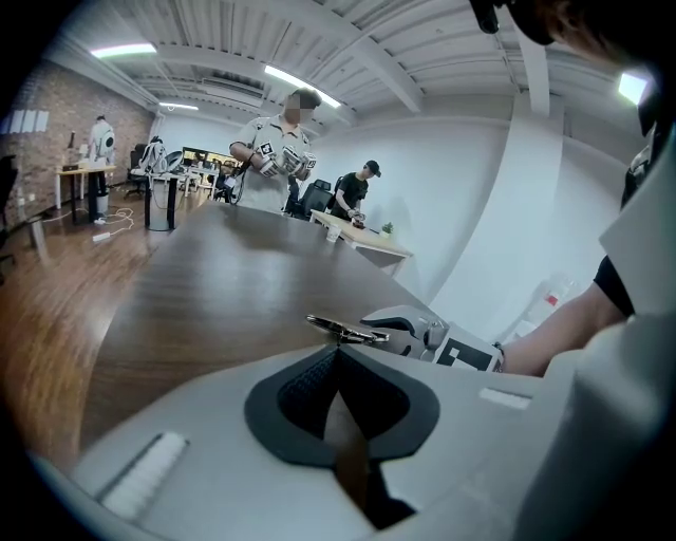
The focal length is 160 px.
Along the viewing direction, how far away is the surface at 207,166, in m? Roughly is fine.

3.3 m

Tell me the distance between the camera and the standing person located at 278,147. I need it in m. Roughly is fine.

0.8 m

